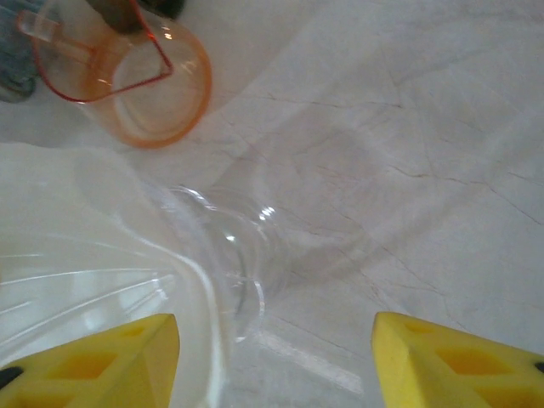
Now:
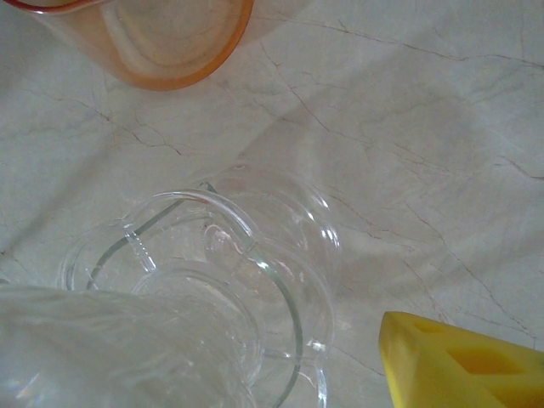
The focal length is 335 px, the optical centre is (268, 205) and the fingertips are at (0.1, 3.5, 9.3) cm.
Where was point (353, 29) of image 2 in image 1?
[277, 96]
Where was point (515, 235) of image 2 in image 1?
[410, 218]
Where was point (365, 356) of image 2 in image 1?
[325, 333]
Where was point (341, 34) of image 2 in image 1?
[270, 100]
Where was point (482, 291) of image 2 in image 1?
[398, 264]
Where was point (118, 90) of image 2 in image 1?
[125, 151]
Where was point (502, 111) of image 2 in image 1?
[381, 136]
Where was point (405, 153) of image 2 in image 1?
[325, 171]
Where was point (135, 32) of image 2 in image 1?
[134, 112]
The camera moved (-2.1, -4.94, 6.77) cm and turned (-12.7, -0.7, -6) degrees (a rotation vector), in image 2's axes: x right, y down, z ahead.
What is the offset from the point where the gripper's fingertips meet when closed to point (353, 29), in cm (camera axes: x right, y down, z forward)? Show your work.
Match in image 1: (277, 96)
Lens distortion: small
With the camera's turn undone = (277, 96) rotated by (12.7, 0.7, 6) degrees = (299, 8)
Parallax in x = 299 − 353 = -54 px
Pixels from centre = 299 − 268 = 31 px
Depth = (focal length × move right − pixels from centre × move ahead) / parallax = (335 × (-2.1) − 31 × 6.77) / (-54) = (-703.5 − 209.87) / (-54) = -913.37 / (-54) = 16.9 cm
Right of the camera = (x − centre x) × depth / focal length = (353 − 268) × 16.9 / 335 = 4.3 cm
Down from the camera = (y − centre y) × depth / focal length = (29 − 205) × 16.9 / 335 = -8.9 cm
Offset = (right, down, depth) − fingertips = (4.3, -8.9, 16.9) − (0.1, 3.5, 9.3) = (4.2, -12.4, 7.6) cm
If I closed now, would that point be between the fingertips? no
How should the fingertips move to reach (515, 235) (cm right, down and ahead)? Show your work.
Match in image 1: (410, 218)
Lens distortion: small
With the camera's turn undone = (410, 218) rotated by (12.7, 0.7, 6) degrees = (418, 158)
Parallax in x = 418 − 515 = -97 px
Pixels from centre = 418 − 268 = 150 px
Depth = (focal length × move right − pixels from centre × move ahead) / parallax = (335 × (-2.1) − 150 × 6.77) / (-97) = (-703.5 − 1015.5) / (-97) = -1719 / (-97) = 17.7 cm
Right of the camera ≈ 13.2 cm
Down from the camera ≈ 1.6 cm
Offset = (right, down, depth) − fingertips = (13.2, 1.6, 17.7) − (0.1, 3.5, 9.3) = (13.1, -1.9, 8.4) cm
If I closed now, would that point be between the fingertips? no
